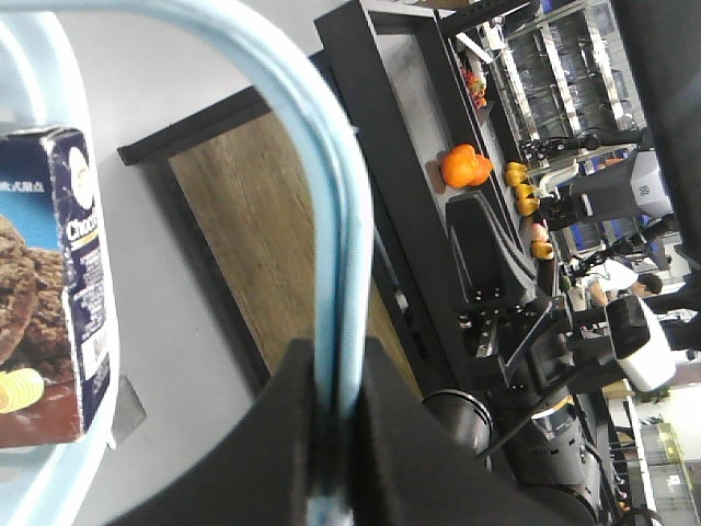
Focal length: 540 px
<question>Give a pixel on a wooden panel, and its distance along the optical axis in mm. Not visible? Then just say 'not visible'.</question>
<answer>column 263, row 241, 1333 millimeters</answer>
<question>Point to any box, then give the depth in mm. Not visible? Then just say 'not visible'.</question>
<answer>column 54, row 286, 204 millimeters</answer>
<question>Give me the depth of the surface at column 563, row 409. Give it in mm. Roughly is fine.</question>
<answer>404 millimeters</answer>
